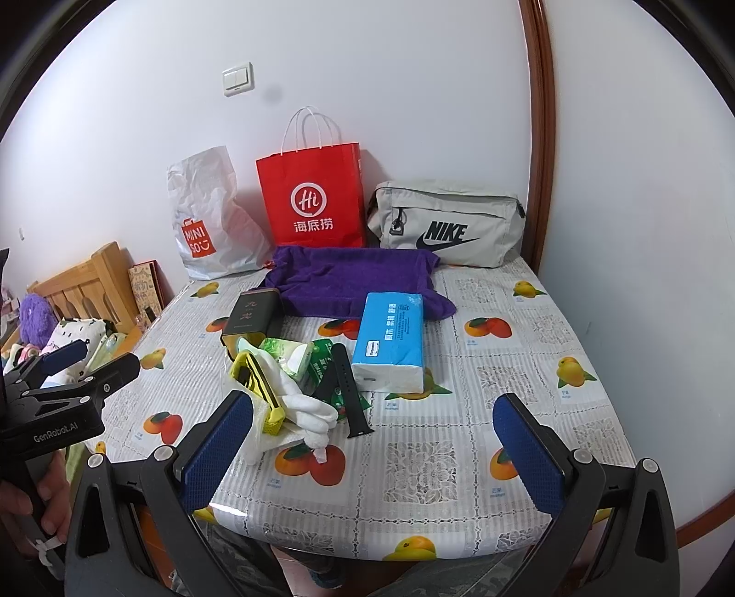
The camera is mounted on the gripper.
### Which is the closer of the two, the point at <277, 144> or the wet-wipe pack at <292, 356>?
The wet-wipe pack at <292, 356>.

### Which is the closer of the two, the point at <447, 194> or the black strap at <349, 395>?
The black strap at <349, 395>.

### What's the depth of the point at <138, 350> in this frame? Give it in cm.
44.8 centimeters.

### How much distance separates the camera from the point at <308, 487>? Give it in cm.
26.2 centimeters.

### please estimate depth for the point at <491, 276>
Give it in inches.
23.3 inches.

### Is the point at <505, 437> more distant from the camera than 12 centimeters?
Nope.

